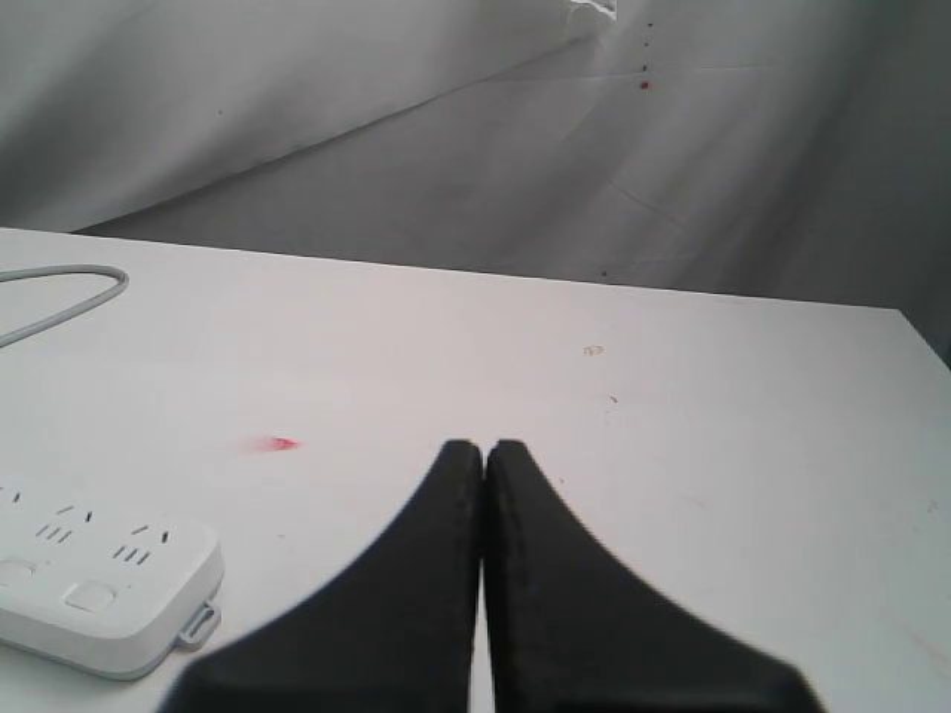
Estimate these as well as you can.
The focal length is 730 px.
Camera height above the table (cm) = 27.9
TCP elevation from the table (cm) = 19.3
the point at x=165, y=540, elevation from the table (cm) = 2.8
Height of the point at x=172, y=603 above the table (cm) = 2.5
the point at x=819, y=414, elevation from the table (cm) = 0.0
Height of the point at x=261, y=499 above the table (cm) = 0.0
